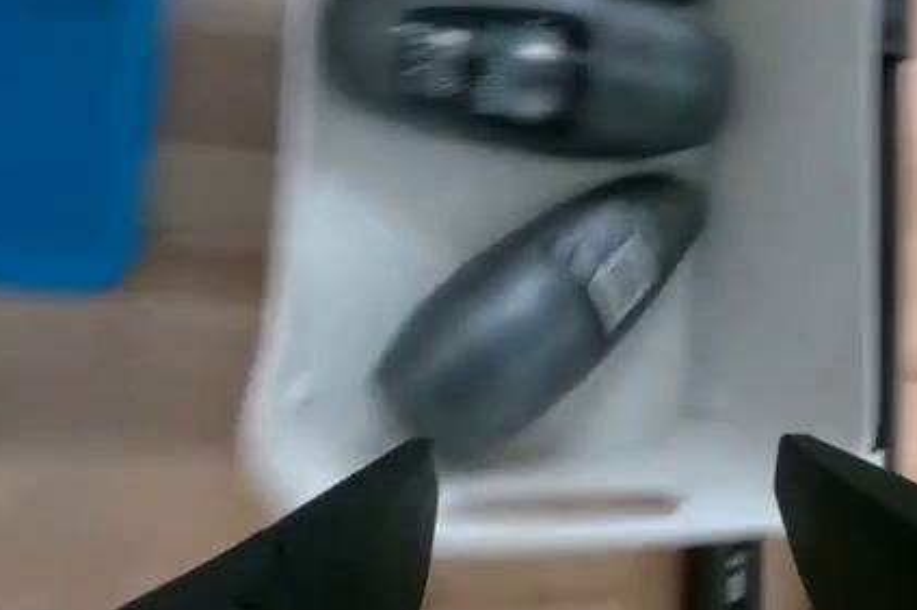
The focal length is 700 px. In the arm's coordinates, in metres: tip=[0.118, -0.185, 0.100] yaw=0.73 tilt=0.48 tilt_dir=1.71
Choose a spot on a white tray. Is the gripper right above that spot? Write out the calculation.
White tray: at (561, 472)
Spot straight below the gripper: (505, 422)
Offset right in the image ≈ 0.022 m
Offset up in the image ≈ -0.017 m
Image right, in the arm's axes = (cos(yaw), sin(yaw)) = (cos(0.73), sin(0.73)) = (0.745, 0.667)
Image up, in the arm's axes = (-sin(yaw), cos(yaw)) = (-0.667, 0.745)
Move = offset right × image right + offset up × image up = 0.022 × (0.745, 0.667) + (-0.017) × (-0.667, 0.745) = (0.028, 0.002) m
New position = tip + move = (0.118, -0.185) + (0.028, 0.002) = (0.146, -0.183) m
Length of the move = √(0.028² + 0.002²) = 0.028 m
Lined up (within 0.02 m)? 0.028 ≥ 0.02, so no
